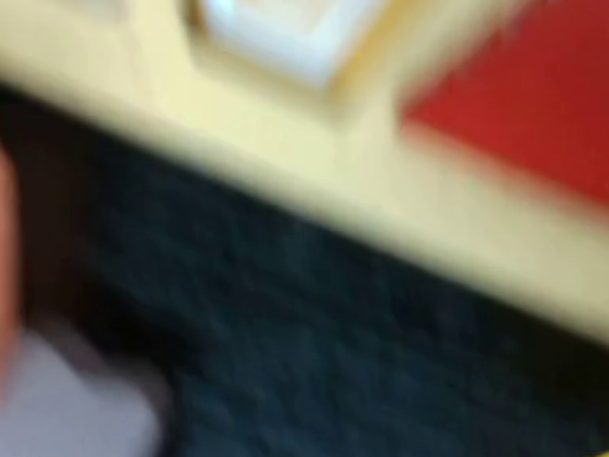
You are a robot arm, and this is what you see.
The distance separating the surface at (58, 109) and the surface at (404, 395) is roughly 77 millimetres.
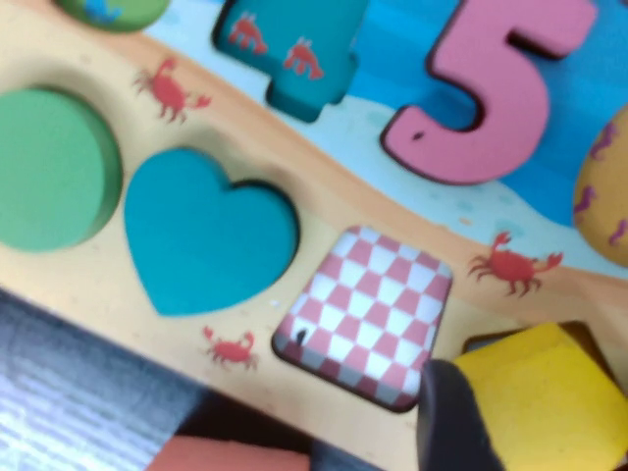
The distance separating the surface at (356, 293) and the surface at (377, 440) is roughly 28 millimetres.
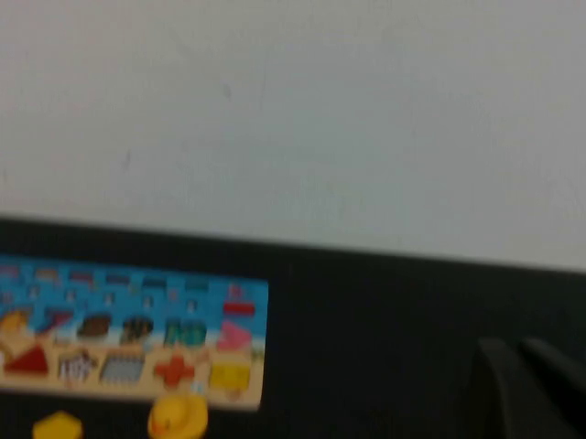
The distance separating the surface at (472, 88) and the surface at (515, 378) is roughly 562 millimetres.
